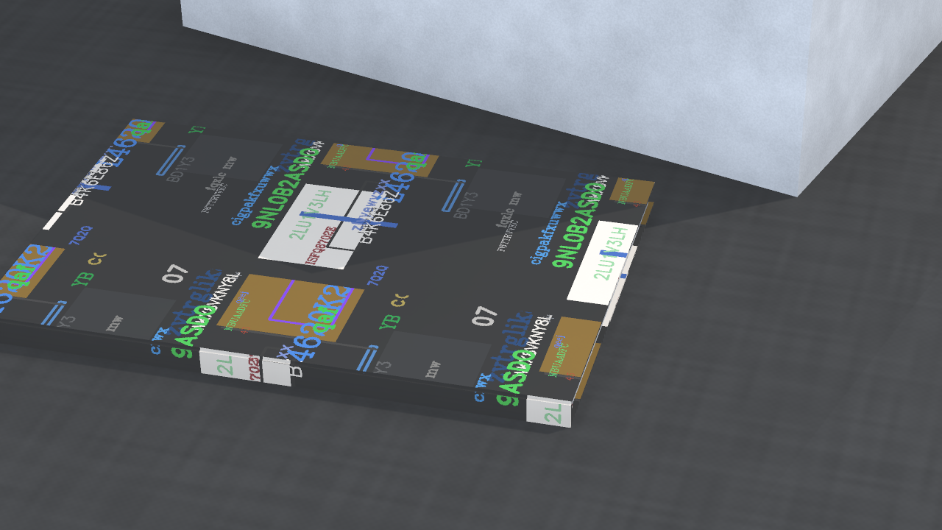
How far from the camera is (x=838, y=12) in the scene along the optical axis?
0.82 m

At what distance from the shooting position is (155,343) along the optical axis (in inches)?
29.07

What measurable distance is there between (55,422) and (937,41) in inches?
17.16

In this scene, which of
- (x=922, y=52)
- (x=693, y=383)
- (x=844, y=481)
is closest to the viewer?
(x=844, y=481)

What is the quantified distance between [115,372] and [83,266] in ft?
0.19

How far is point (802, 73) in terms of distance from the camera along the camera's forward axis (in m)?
0.81

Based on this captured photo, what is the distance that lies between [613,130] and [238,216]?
0.16 meters

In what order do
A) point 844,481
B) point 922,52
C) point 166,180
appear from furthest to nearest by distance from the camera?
point 922,52 > point 166,180 > point 844,481

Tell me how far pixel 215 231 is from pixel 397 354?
107 mm

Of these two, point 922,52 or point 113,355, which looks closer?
point 113,355

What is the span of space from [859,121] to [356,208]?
0.706 ft

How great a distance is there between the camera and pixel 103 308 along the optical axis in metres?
0.76

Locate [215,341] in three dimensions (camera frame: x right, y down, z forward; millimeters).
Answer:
(-88, 26, 737)

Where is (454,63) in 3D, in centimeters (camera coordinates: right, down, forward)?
(-0.7, -8.4, 89.2)

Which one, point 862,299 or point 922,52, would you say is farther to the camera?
point 922,52

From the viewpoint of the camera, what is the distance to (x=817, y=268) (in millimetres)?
790

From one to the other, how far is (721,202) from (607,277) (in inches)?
3.32

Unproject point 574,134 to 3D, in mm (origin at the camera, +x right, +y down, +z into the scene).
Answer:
(42, -53, 876)

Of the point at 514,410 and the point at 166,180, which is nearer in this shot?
the point at 514,410

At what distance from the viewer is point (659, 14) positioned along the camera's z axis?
826mm

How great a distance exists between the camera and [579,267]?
774 millimetres

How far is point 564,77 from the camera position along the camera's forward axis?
865 mm

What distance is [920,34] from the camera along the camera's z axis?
91.4 centimetres
